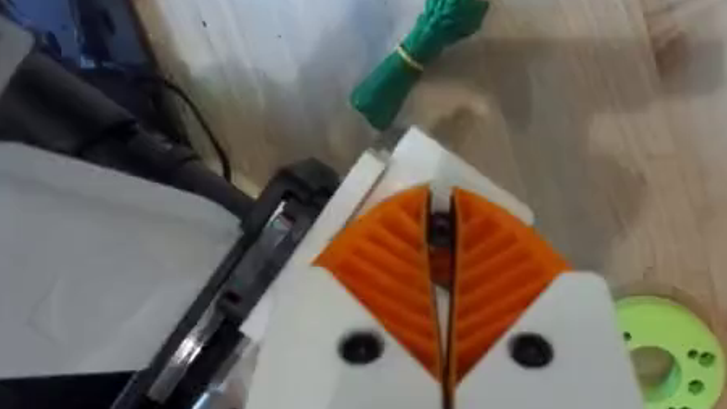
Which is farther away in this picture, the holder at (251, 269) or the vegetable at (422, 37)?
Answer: the vegetable
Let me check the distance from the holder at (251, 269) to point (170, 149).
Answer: 5.5 cm
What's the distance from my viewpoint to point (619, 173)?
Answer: 34.3 cm
